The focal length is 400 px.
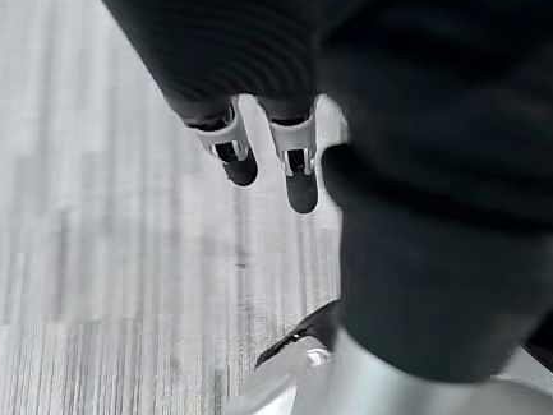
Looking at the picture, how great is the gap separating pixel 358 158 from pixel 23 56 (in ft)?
2.543

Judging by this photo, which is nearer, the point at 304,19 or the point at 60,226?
the point at 304,19

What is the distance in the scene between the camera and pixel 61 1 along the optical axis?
28.64 inches

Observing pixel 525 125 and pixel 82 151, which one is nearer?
pixel 525 125

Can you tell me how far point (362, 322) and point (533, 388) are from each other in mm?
172

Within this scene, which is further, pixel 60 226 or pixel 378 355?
pixel 60 226

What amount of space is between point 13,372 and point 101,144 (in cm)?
34.1

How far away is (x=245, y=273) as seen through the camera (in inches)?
23.82

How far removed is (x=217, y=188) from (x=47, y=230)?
0.243 m

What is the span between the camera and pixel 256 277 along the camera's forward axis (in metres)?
0.604

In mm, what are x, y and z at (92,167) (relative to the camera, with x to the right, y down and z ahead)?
(-267, -54, 652)

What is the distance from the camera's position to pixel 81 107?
2.224 feet

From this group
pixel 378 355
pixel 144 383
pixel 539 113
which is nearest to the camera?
pixel 539 113

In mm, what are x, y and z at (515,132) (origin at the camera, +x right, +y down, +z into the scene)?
(32, -10, 51)

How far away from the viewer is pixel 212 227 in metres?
0.625

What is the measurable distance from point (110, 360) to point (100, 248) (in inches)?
6.32

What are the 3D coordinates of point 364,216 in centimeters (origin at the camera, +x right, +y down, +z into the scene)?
(1.4, 0.1, 6.5)

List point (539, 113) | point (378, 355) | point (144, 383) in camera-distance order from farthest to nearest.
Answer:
point (144, 383) > point (378, 355) > point (539, 113)

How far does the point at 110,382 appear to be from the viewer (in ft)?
1.870

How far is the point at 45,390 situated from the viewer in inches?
22.46

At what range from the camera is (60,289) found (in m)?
0.605

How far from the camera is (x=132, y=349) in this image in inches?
22.86

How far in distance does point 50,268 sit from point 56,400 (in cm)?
18.1
